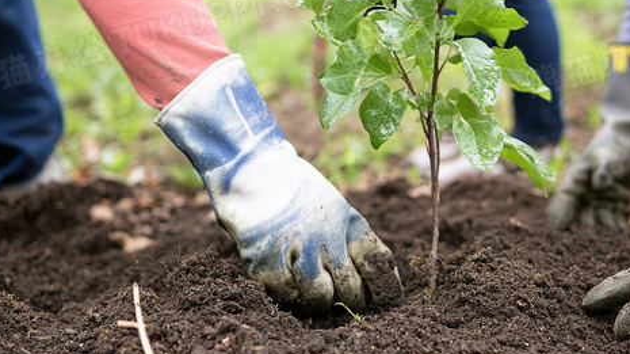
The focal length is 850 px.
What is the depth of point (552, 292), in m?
0.701
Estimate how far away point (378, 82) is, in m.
0.645
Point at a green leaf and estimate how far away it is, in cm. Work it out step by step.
Pixel: (477, 134)
Opposite edges: (461, 96), (491, 167)
Span in pixels = sqrt((491 - 461)^2 + (167 - 96)^2) = 77 px
Actual span ≈ 5.7 cm
Distance from the camera = focal length * actual span / span in pixels = 850 * 5.7 / 77 = 62.9 cm
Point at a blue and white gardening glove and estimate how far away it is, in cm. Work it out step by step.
Pixel: (275, 198)
Opposite edges: (189, 87), (362, 307)
Span in pixels = sqrt((362 - 189)^2 + (307 - 87)^2) = 280 px
Actual span ≈ 22.7 cm
Distance from the camera = focal length * actual span / span in pixels = 850 * 22.7 / 280 = 68.9 cm
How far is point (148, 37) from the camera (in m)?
0.690
